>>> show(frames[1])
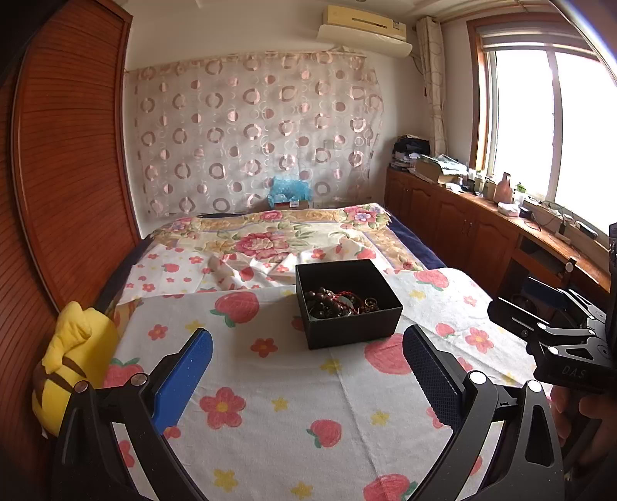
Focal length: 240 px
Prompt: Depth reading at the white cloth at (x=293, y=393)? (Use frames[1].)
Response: 24.5 cm.

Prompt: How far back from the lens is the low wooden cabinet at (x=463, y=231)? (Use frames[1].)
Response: 134.4 cm.

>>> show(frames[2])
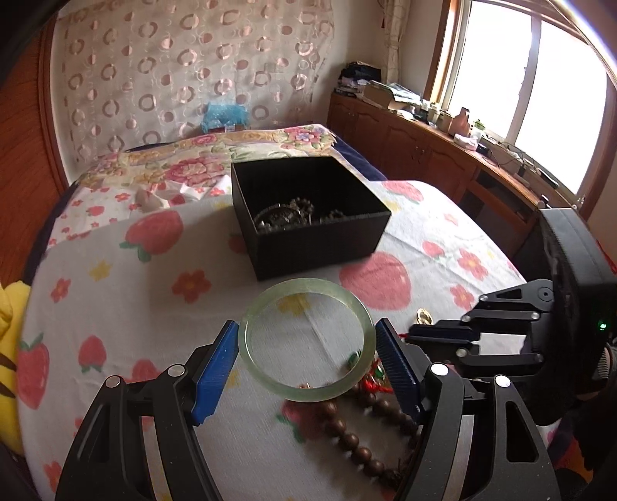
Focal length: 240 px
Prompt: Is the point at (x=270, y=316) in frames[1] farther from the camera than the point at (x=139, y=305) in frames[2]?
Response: Yes.

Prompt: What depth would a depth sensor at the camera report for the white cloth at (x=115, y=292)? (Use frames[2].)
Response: 16.9 cm.

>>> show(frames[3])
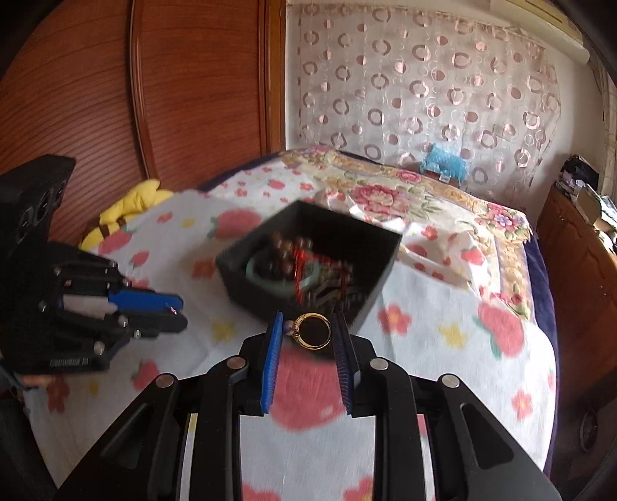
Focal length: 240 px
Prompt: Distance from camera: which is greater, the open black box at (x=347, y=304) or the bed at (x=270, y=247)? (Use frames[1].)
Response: The bed.

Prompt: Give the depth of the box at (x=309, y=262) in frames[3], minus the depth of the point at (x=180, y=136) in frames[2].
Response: -131.0 cm.

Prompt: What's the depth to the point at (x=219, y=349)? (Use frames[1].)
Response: 29.5 cm.

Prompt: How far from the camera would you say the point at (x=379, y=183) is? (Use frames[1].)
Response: 221.0 cm.

